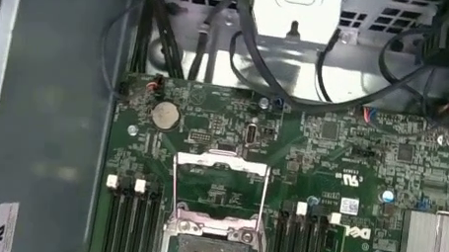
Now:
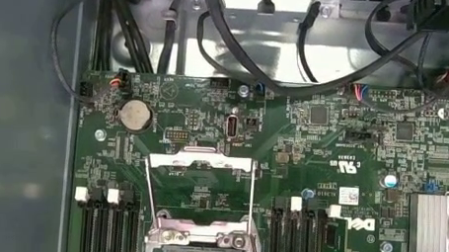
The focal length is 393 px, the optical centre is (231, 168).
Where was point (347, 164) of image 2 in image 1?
[351, 177]
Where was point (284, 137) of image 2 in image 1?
[296, 148]
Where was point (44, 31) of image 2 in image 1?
[96, 36]
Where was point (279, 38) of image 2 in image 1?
[300, 57]
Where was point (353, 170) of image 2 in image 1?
[356, 183]
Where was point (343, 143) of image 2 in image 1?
[349, 158]
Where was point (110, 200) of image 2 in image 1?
[136, 189]
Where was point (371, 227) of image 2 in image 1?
[367, 236]
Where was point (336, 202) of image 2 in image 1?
[338, 210]
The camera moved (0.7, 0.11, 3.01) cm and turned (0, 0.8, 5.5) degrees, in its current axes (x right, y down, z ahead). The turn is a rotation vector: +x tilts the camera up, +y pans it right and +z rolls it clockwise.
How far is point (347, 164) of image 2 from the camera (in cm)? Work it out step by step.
In image 1: (351, 177)
Lens distortion: small
Without the rotation = (351, 177) rotated by (0, -0.8, -5.5) degrees = (345, 166)
Disparity in x = 345 - 347 = -2 px, too small to triangulate
Estimated depth ~ 26.1 cm
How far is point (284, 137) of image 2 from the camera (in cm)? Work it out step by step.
In image 1: (296, 148)
Lens distortion: small
Without the rotation = (296, 148) rotated by (0, -0.8, -5.5) degrees = (288, 142)
Disparity in y = 142 - 137 = 5 px, too small to triangulate
Estimated depth ~ 26.3 cm
